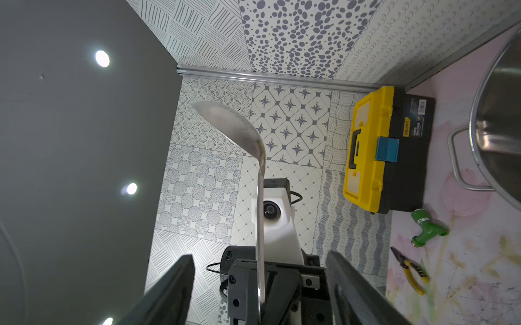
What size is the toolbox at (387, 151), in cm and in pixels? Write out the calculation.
Actual span ~ 34.4 cm
Edge pixels: (380, 212), (396, 88)
Span in the image = sqrt((396 - 380)**2 + (212 - 88)**2) = 125 px
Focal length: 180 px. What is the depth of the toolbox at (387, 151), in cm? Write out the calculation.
Depth = focal length * actual span / span in the image = 180 * 34.4 / 125 = 49.5 cm
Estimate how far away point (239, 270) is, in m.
0.183
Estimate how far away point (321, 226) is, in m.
0.742
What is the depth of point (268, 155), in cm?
78.3
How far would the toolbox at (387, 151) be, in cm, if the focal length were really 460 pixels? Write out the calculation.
Depth = focal length * actual span / span in the image = 460 * 34.4 / 125 = 126.6 cm
